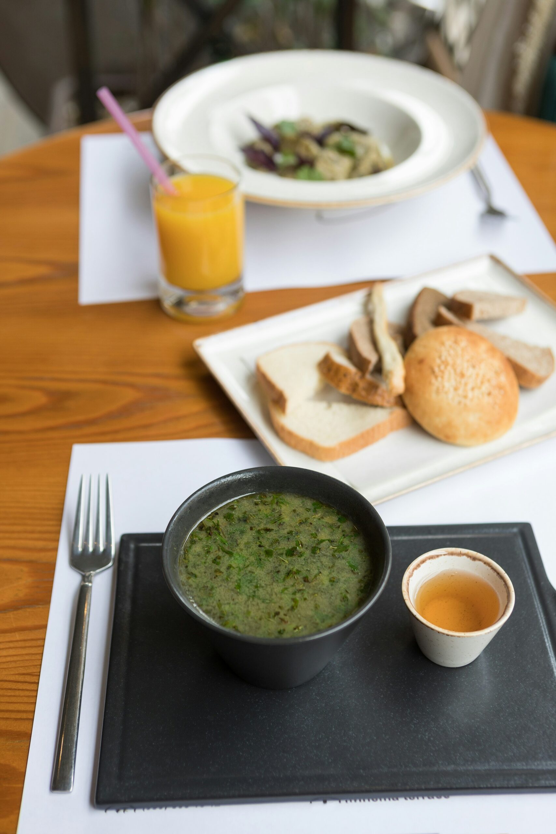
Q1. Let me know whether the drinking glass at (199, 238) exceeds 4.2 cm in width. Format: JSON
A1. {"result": true}

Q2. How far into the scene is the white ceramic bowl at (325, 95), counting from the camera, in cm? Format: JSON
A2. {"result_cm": 102.3}

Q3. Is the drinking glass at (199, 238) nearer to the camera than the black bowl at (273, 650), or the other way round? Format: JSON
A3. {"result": "black bowl"}

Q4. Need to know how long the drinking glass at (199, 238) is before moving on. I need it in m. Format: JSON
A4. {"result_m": 0.115}

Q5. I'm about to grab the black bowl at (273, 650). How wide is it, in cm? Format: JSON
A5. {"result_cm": 11.2}

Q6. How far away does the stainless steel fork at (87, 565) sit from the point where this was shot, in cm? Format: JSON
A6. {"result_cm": 64.1}

